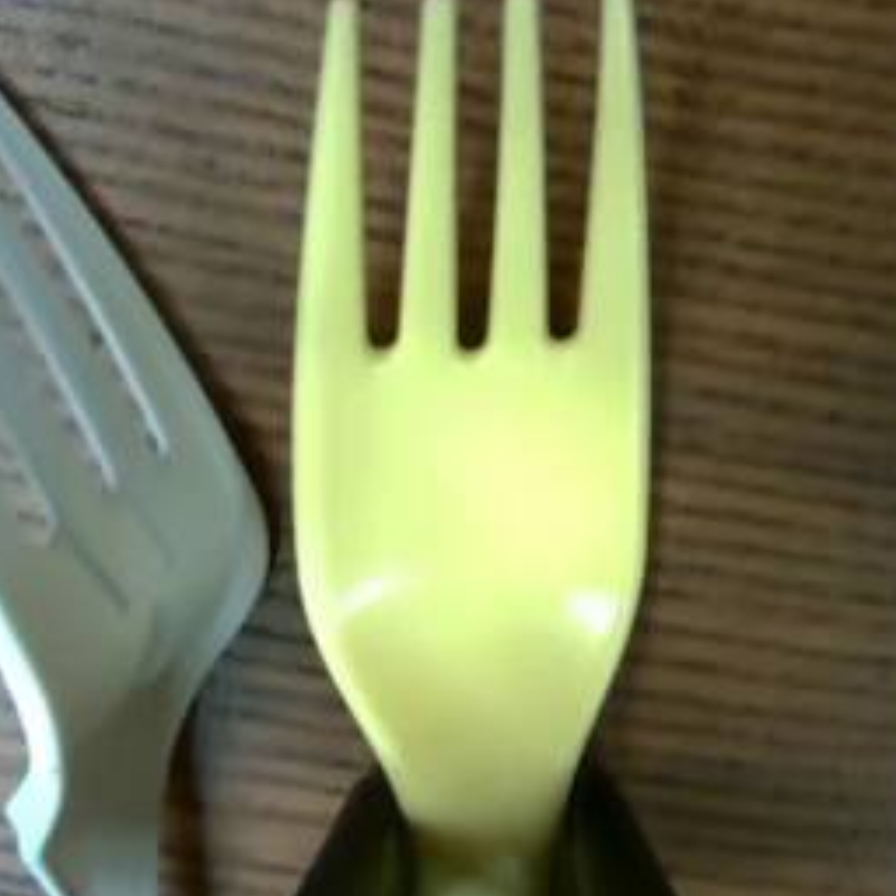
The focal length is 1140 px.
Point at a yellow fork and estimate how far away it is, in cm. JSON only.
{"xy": [467, 446], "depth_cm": 8.0}
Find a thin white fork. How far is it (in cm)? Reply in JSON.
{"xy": [110, 600], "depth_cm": 8.3}
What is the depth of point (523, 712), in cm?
8.5
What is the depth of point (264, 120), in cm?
7.8
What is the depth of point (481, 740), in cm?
8.5
